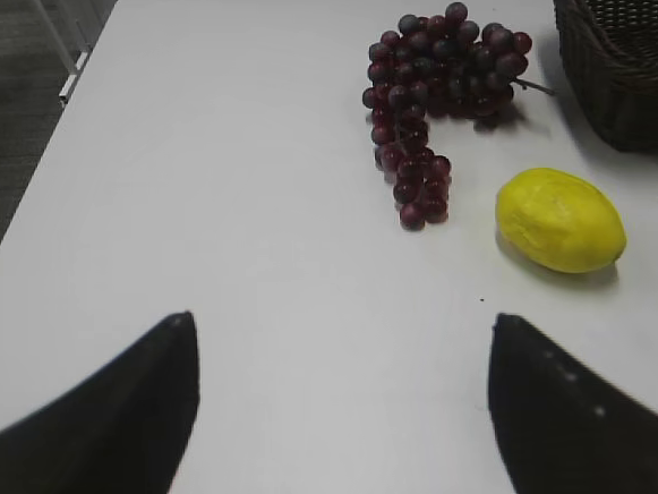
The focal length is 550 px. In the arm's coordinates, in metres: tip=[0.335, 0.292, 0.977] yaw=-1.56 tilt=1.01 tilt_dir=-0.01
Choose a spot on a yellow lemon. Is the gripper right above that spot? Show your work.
Yellow lemon: at (558, 221)
Where the gripper would land: below the picture
Gap right in the picture ≈ 0.145 m
Gap up in the picture ≈ 0.161 m
Picture right, in the arm's axes = (cos(yaw), sin(yaw)) = (cos(-1.56), sin(-1.56)) = (0.011, -1.000)
Picture up, in the arm's axes = (-sin(yaw), cos(yaw)) = (1.000, 0.011)
Move = gap right × picture right + gap up × picture up = 0.145 × (0.011, -1.000) + 0.161 × (1.000, 0.011) = (0.163, -0.143) m
Target = tip + move = (0.335, 0.292) + (0.163, -0.143) = (0.498, 0.149) m
Distance to move = √(0.163² + (-0.143)²) = 0.217 m
Lined up (within 0.02 m)? 0.217 ≥ 0.02, so no
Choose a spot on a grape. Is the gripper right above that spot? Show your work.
Grape: at (437, 91)
Where the gripper would land: below the picture
Gap right in the picture ≈ 0.090 m
Gap up in the picture ≈ 0.318 m
Picture right, in the arm's axes = (cos(yaw), sin(yaw)) = (cos(-1.56), sin(-1.56)) = (0.011, -1.000)
Picture up, in the arm's axes = (-sin(yaw), cos(yaw)) = (1.000, 0.011)
Move = gap right × picture right + gap up × picture up = 0.090 × (0.011, -1.000) + 0.318 × (1.000, 0.011) = (0.319, -0.087) m
Target = tip + move = (0.335, 0.292) + (0.319, -0.087) = (0.654, 0.205) m
Distance to move = √(0.319² + (-0.087)²) = 0.331 m
Lined up (within 0.02 m)? 0.331 ≥ 0.02, so no
